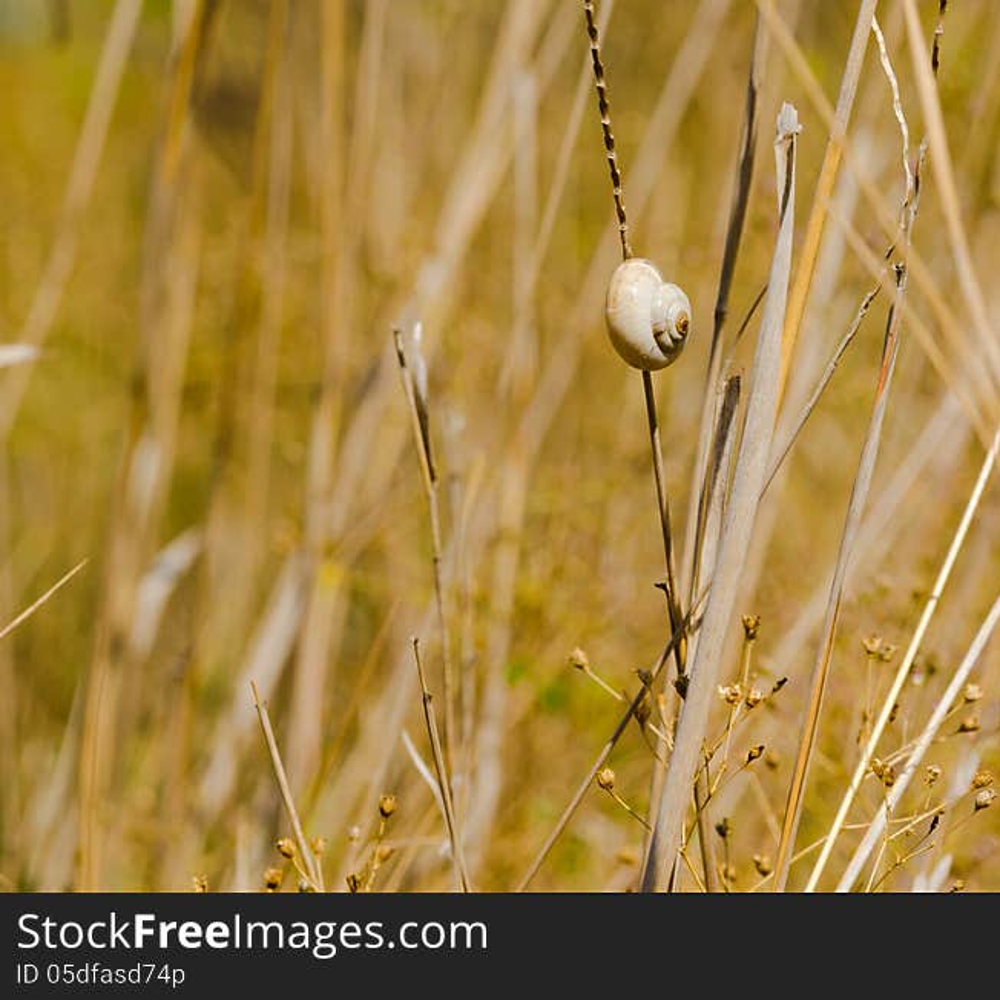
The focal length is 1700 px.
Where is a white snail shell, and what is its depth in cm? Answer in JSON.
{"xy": [646, 315], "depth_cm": 20.6}
